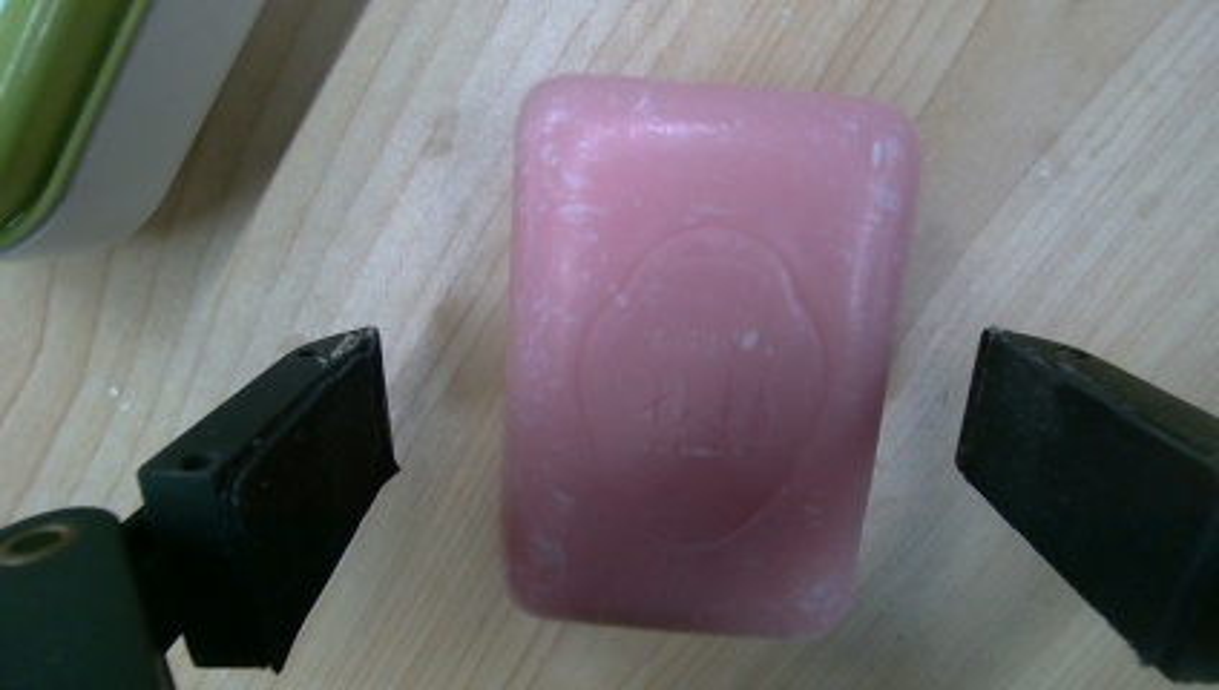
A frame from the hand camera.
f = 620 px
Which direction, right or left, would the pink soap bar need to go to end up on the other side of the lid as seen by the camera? Left
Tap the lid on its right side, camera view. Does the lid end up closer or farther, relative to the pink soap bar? Farther
